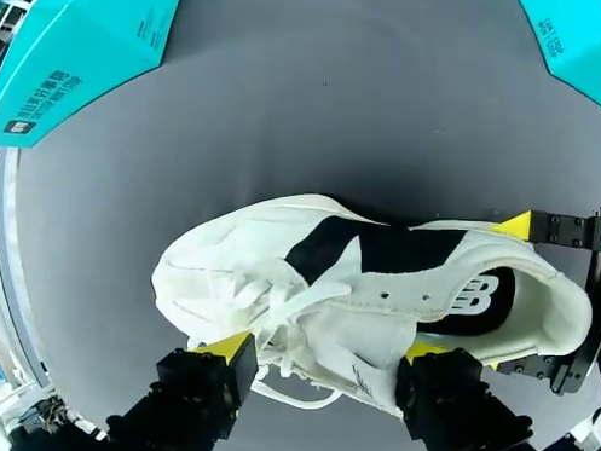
Q: Does the point at (527,221) lie farther from the camera than the point at (288,379)? Return a boolean.
A: False
Q: camera-to-point at (340,433) minus camera-to-point at (536,204)?
A: 5.4 cm
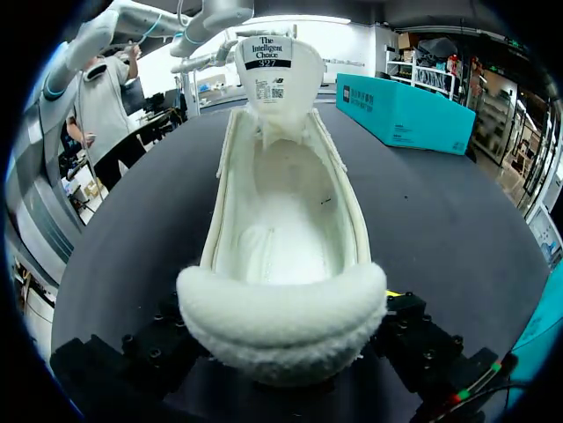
Q: Does the point at (363,181) lie farther from the camera than the point at (370,147)? Return a boolean.
A: False
Q: camera-to-point at (435,156) minus camera-to-point at (168,206)?
A: 8.8 cm
